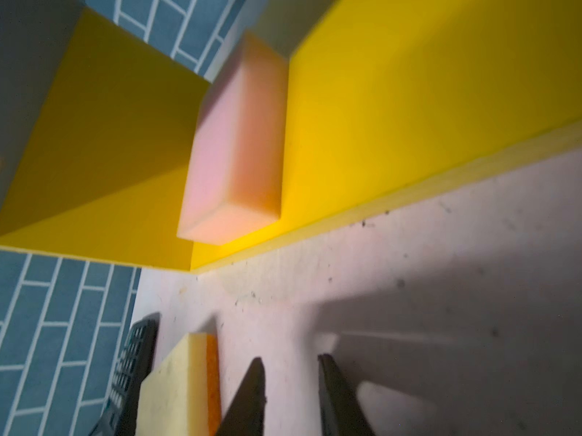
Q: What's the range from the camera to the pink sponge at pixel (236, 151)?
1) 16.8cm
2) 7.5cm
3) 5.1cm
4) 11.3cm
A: 4
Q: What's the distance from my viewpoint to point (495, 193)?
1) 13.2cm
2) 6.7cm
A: 2
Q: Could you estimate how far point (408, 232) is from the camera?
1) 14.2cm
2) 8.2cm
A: 2
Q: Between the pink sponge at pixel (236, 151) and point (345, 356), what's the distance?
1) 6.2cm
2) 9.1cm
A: 2
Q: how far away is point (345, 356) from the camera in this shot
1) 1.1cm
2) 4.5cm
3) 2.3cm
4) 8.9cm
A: 4
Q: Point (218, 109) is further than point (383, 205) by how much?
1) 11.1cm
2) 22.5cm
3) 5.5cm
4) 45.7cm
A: 3
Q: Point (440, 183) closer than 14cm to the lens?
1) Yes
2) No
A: 1
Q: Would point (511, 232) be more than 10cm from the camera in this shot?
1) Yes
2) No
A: 2
